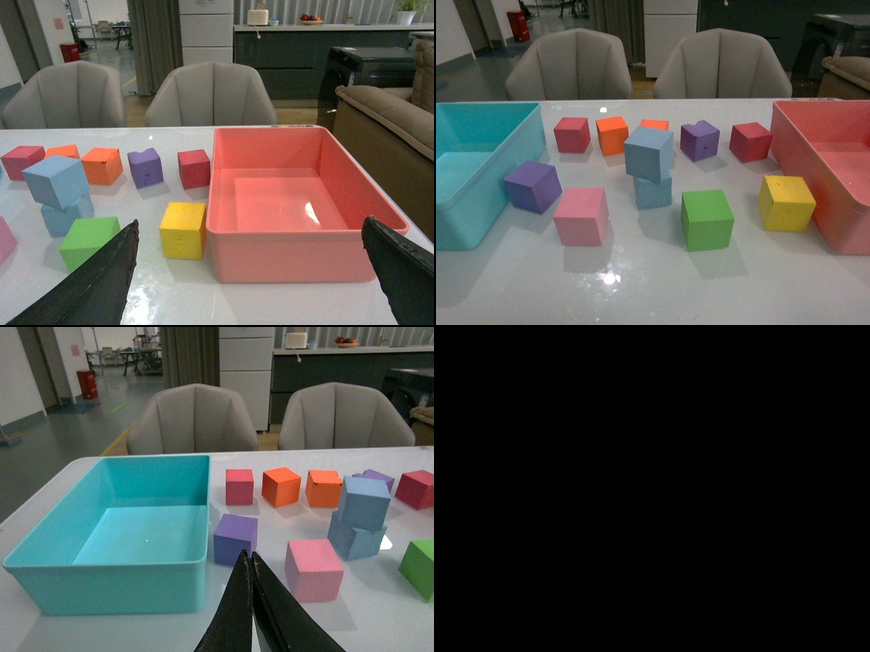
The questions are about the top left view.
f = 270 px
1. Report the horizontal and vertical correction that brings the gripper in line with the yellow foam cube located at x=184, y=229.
left by 2.2 inches, then down by 7.8 inches
